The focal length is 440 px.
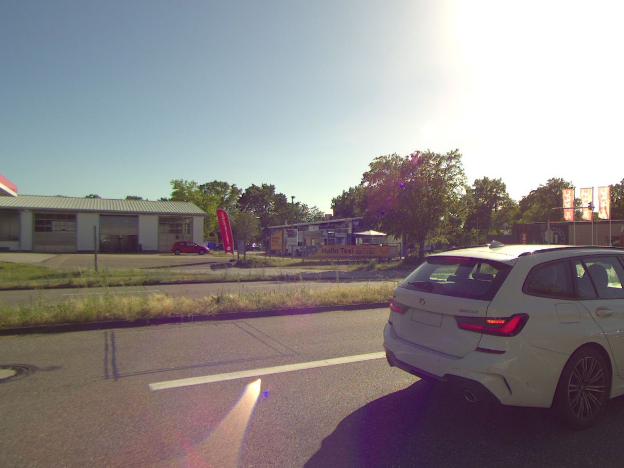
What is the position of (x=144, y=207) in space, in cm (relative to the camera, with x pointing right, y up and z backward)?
(-1924, 299, -5424)

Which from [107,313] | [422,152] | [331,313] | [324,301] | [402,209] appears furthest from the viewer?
[422,152]

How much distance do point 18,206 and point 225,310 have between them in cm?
4990

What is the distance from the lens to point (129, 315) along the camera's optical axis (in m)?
8.05

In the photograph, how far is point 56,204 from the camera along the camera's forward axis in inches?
2013

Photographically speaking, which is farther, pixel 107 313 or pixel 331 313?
pixel 331 313

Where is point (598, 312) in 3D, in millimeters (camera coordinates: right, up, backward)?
(2459, -650, -3562)

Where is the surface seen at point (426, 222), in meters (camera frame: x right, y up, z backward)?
(8.56, 0.86, -32.37)

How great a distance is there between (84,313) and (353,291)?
533 cm

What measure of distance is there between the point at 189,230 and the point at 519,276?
5571 centimetres

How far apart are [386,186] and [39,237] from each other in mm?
39143

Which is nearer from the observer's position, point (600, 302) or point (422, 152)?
point (600, 302)

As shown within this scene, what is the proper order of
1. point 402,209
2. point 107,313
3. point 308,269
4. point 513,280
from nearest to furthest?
point 513,280
point 107,313
point 308,269
point 402,209

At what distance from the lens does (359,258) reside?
115 feet

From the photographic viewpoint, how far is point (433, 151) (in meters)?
32.5

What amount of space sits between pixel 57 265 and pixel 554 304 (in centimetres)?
2932

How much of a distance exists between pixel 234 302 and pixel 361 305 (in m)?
2.74

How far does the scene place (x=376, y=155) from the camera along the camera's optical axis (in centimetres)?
3145

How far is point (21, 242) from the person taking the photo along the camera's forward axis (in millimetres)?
49666

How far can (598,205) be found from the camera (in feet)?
171

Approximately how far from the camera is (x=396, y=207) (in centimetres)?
3230

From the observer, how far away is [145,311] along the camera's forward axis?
825 centimetres
